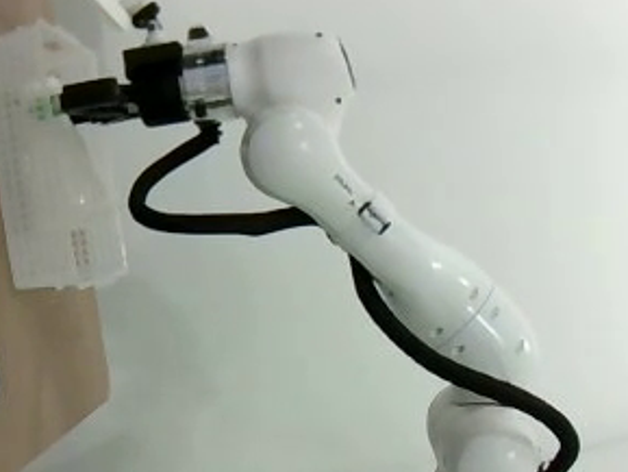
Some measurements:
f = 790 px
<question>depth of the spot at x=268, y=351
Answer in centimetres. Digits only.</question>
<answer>181.8</answer>
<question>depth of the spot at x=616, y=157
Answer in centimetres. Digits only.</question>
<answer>171.4</answer>
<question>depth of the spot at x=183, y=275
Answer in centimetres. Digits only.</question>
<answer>178.5</answer>
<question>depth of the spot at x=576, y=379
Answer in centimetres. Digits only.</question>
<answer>177.0</answer>
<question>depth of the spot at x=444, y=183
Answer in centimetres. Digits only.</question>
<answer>172.7</answer>
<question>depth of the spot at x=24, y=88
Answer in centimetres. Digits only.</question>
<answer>74.4</answer>
